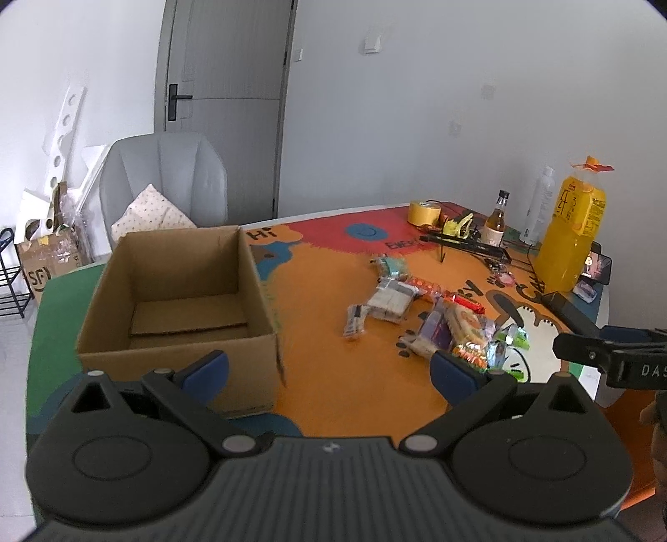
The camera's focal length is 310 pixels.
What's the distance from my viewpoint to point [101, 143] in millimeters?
1297
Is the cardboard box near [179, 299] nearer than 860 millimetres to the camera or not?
Yes.
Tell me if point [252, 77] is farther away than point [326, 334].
Yes.
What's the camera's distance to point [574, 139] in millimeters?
649
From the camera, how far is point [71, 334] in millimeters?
292
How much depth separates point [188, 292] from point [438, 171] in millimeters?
732
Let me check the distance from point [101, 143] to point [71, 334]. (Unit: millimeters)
1644
